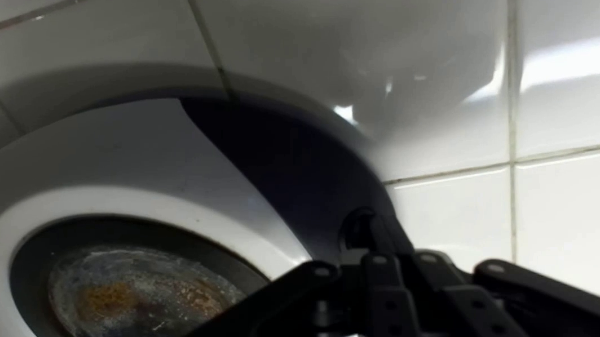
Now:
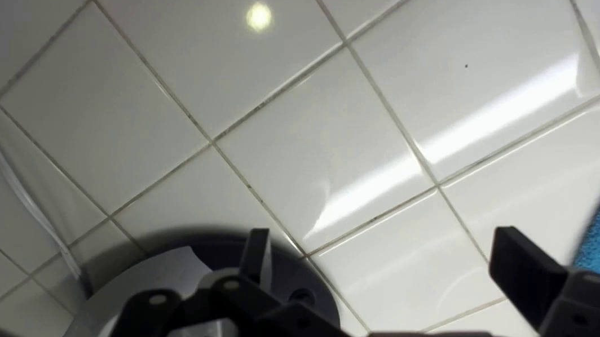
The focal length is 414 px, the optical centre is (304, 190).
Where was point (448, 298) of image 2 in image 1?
hidden
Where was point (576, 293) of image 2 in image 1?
on the gripper
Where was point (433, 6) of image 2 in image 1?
out of view
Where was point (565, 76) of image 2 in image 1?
out of view
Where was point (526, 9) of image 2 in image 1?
out of view
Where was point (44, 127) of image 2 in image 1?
out of view
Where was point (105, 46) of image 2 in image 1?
out of view
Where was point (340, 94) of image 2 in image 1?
out of view
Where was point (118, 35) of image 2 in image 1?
out of view
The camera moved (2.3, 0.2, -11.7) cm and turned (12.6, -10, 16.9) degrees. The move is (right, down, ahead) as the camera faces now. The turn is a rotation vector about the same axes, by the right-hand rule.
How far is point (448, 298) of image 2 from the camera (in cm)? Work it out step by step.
Match in image 1: hidden, so can't triangulate
Depth ≈ 32.3 cm
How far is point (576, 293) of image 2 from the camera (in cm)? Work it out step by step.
Match in image 1: it moves with the camera, so can't triangulate
Depth ≈ 10.9 cm
